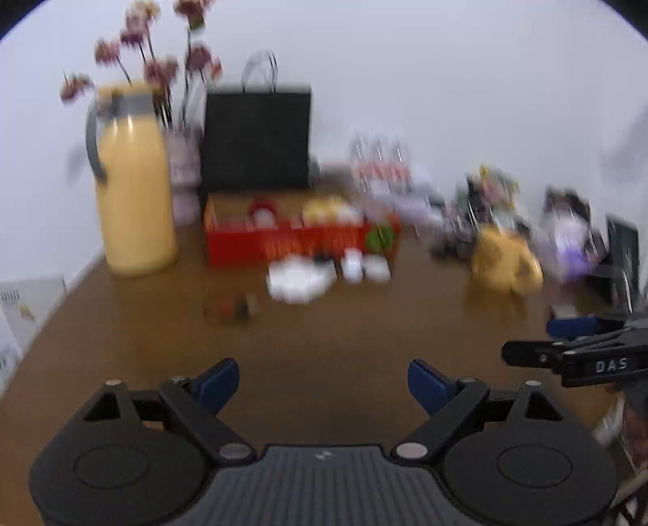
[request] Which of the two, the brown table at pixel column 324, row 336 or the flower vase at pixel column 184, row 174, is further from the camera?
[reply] The flower vase is the farther one.
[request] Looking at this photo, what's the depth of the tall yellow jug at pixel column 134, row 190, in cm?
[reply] Around 36.9 centimeters.
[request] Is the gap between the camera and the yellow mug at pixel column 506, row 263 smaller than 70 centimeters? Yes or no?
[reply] yes
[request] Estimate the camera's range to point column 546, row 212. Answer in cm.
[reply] Around 102.0 centimeters.
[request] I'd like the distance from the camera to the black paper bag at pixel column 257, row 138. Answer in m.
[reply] Roughly 0.607 meters.
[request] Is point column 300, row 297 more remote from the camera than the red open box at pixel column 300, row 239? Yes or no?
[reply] no
